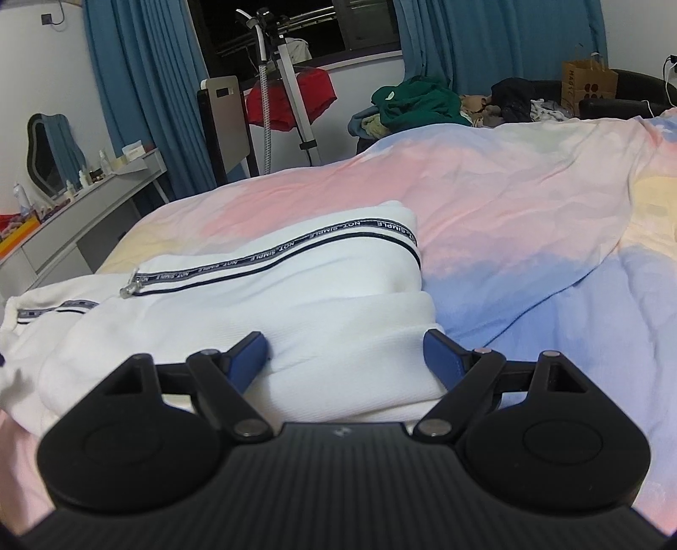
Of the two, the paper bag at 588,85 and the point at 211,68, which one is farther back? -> the point at 211,68
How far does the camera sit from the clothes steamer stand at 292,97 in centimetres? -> 104.4 cm
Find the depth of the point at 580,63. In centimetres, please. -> 100.5 cm
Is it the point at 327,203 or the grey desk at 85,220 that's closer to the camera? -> the point at 327,203
